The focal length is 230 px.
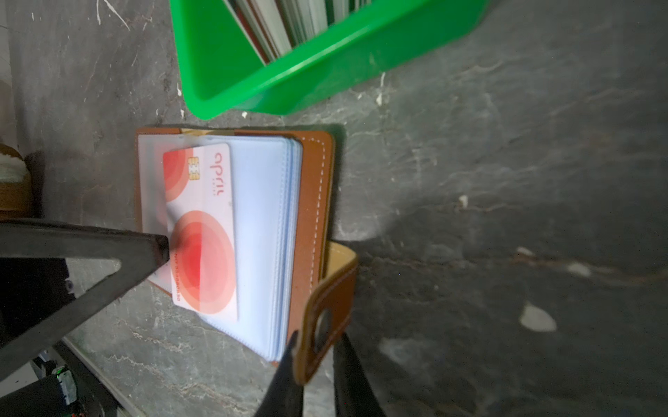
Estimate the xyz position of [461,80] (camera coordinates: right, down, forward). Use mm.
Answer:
(44, -38, 73)

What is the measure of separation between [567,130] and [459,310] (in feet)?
0.186

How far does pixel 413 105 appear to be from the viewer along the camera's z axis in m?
0.080

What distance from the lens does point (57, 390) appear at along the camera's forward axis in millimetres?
258

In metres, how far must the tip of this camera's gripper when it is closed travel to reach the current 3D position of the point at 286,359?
0.022

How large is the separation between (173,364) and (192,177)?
0.136 metres

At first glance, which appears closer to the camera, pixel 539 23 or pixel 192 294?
pixel 539 23

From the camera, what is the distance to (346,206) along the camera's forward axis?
95mm

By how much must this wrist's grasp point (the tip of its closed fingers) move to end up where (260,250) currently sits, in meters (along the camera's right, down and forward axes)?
(-0.026, -0.033, 0.011)

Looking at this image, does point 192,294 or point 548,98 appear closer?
point 548,98

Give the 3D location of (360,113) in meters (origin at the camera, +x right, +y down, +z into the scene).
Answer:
(0.015, -0.035, 0.089)

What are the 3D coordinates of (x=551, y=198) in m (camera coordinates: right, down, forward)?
(0.064, -0.003, 0.064)

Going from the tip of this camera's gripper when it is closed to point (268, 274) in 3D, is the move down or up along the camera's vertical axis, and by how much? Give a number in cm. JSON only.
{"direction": "up", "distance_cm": 2.4}

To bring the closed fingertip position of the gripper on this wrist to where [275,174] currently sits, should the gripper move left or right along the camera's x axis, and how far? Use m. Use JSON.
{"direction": "left", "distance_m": 0.018}

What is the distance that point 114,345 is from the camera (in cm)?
22.6

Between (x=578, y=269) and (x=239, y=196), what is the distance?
119 millimetres

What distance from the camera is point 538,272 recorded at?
2.62 inches

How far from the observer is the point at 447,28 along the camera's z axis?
6.4 centimetres

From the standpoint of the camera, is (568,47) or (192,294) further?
(192,294)

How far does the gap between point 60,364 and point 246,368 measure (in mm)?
340

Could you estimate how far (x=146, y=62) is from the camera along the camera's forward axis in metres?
0.163

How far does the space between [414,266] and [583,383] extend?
1.96 inches

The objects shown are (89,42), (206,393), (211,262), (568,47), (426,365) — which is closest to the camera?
(568,47)

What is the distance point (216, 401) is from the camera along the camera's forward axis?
148 mm

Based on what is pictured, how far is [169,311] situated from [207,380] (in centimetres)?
5.3

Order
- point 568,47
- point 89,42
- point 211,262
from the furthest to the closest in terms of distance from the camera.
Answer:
point 89,42 > point 211,262 > point 568,47

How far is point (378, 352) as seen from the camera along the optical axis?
9.2 centimetres
